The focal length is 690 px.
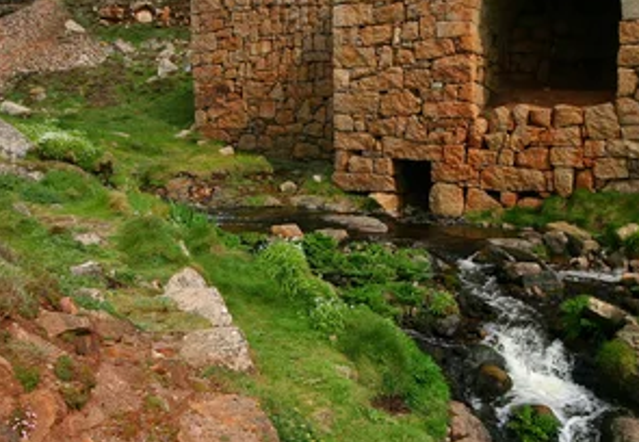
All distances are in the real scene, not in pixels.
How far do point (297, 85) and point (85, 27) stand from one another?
11.2m

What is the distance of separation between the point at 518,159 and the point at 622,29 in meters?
2.53

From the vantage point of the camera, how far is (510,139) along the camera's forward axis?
11491mm

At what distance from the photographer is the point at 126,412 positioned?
382 centimetres

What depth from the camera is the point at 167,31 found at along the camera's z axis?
76.4 feet

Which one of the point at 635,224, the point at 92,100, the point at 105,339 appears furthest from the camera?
the point at 92,100

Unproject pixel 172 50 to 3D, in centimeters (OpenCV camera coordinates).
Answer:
(-466, -541, 2190)

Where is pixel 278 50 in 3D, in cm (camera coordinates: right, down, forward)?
(-94, -395, 1592)

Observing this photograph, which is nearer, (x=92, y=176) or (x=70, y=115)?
(x=92, y=176)

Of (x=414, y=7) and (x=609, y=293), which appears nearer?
(x=609, y=293)

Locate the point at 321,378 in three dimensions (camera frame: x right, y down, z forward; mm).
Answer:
(20, 1182, 5230)

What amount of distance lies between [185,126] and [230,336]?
517 inches

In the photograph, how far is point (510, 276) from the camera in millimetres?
8481

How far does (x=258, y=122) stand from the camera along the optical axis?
1631 centimetres

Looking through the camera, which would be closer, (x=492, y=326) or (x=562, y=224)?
(x=492, y=326)

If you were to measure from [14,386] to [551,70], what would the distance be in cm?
1349

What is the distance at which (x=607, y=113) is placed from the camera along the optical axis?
10.7 metres

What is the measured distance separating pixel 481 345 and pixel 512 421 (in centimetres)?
114

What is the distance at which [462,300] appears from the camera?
7.87 metres

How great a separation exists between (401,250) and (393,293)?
60.8 inches

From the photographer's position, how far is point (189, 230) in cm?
795

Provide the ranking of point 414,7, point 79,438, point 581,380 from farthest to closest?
point 414,7, point 581,380, point 79,438

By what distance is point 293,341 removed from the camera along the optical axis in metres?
5.83
